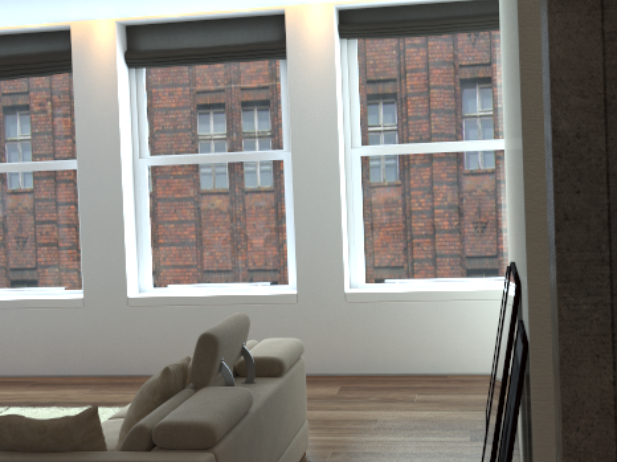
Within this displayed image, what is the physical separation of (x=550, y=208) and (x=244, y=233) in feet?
24.8

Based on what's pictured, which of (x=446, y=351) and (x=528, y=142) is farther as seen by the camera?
(x=446, y=351)

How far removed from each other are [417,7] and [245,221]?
90.0 inches

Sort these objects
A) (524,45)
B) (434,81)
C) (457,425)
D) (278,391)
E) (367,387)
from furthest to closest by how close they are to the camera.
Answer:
1. (434,81)
2. (367,387)
3. (457,425)
4. (278,391)
5. (524,45)

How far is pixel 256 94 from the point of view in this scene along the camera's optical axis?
9.98 metres

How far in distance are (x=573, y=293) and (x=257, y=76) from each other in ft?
25.5

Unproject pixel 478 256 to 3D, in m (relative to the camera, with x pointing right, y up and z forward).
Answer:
(1.38, -0.20, 9.74)

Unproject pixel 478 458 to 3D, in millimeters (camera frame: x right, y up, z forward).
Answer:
(958, -1290, 6773)

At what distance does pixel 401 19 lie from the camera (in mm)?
9675

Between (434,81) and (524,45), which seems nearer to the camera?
(524,45)

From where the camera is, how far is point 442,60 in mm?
9729

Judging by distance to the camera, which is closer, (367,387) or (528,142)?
(528,142)

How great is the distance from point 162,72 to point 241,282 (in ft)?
6.38

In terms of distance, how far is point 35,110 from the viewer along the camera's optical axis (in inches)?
404

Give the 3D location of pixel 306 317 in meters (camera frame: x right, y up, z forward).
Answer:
(-0.02, -0.70, 9.64)

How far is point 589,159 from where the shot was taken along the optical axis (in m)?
2.37

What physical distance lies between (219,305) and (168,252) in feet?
2.43

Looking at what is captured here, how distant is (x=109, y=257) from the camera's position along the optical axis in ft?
32.3

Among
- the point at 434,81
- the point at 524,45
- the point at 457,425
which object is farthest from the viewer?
the point at 434,81

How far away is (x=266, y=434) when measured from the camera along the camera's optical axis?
18.5 feet

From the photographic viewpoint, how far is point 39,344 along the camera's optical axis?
9.99 m

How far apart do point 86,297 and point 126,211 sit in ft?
2.66

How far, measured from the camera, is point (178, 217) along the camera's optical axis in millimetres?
10092
